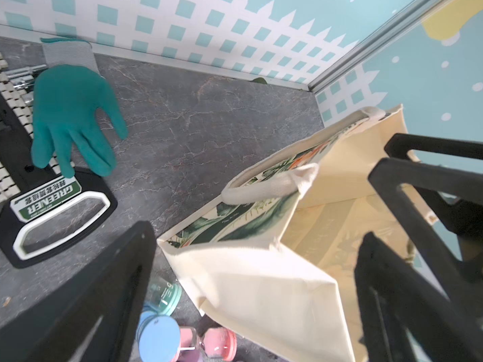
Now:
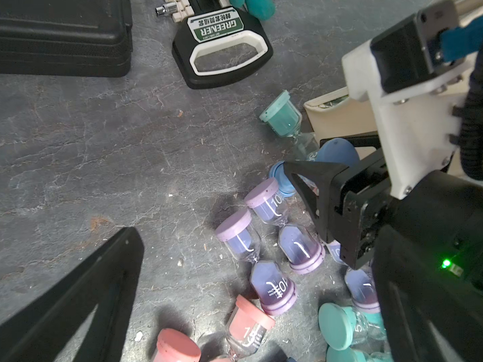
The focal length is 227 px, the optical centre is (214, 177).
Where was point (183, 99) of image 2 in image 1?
[11, 284]
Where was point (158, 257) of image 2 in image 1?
out of view
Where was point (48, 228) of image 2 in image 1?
out of view
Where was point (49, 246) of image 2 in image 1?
out of view
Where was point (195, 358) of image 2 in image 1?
out of view
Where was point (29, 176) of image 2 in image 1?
out of view
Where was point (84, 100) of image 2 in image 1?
out of view
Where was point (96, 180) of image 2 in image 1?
out of view
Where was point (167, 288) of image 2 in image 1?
out of view
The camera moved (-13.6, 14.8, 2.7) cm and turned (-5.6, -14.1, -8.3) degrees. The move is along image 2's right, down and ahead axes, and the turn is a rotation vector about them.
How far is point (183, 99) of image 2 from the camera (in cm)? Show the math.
In image 1: (11, 284)
Lens distortion: small, but non-square pixels can throw off triangulation
Depth ≈ 29.3 cm
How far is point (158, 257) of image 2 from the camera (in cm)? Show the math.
In image 1: out of view, so can't triangulate
Depth ≈ 24.4 cm
